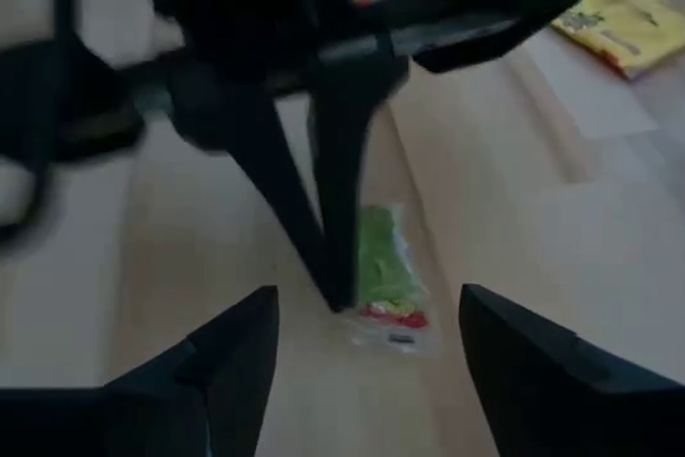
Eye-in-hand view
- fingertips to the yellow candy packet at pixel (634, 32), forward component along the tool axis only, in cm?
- 17.4 centimetres
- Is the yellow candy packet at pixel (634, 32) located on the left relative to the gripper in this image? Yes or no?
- no
